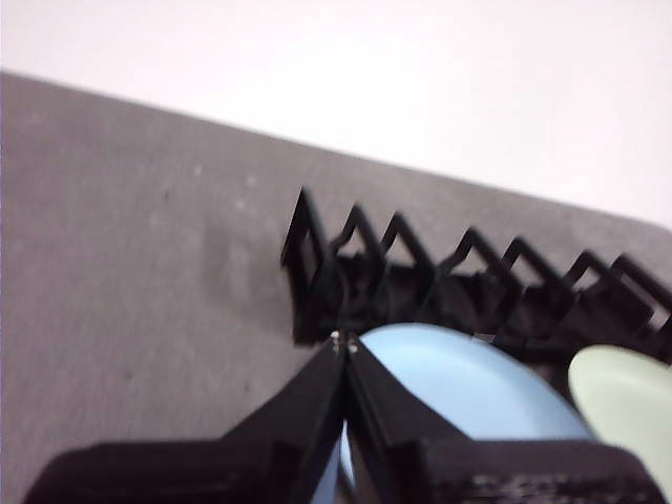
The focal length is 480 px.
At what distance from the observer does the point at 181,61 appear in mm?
670

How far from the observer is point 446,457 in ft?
0.18

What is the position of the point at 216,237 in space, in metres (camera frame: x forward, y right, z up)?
(0.460, -0.123, 0.014)

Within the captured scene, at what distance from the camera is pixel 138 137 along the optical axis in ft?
1.96

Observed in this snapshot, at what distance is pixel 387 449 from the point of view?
73 millimetres

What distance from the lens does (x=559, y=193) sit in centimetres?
95.8

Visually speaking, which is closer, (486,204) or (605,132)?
(486,204)

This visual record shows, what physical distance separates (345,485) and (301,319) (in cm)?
12.5

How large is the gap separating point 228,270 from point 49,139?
276 mm

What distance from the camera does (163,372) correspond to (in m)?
0.31

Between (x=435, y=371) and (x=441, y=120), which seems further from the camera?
(x=441, y=120)

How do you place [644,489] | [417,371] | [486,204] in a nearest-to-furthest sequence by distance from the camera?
[644,489]
[417,371]
[486,204]

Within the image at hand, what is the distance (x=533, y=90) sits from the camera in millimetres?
824

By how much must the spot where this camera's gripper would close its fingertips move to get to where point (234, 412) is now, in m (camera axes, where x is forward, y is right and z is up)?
(0.165, -0.068, -0.072)

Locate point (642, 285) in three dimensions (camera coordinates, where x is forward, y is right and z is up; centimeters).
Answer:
(52.9, 32.9, -3.6)

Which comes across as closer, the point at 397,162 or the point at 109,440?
the point at 109,440

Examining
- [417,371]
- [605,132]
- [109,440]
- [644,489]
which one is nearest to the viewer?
[644,489]

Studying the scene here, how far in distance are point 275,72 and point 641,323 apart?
571 millimetres

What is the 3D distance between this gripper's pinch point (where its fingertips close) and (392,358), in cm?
25.3

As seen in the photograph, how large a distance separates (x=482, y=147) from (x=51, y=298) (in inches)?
28.85

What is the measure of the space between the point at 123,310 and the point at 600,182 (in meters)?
0.94

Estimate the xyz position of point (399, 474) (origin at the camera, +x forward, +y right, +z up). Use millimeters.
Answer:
(66, 8, -31)

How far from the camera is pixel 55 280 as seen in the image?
34.3 cm

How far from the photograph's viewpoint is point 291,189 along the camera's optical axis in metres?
0.61

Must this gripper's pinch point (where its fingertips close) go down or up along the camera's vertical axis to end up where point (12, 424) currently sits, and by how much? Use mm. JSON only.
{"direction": "down", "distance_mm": 62}

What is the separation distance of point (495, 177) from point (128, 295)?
2.385 ft

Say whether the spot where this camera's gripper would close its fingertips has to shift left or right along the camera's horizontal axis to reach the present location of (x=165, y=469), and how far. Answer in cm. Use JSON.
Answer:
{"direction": "left", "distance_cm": 2.0}
